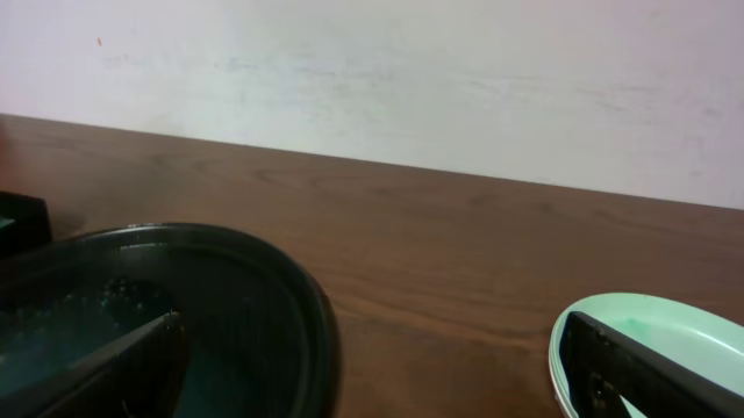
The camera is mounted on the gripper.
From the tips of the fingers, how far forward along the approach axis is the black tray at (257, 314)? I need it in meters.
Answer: Something like 0.185 m.
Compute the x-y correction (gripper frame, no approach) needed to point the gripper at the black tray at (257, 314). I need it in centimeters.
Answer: The gripper should go 9.7 cm left and 14.8 cm down.
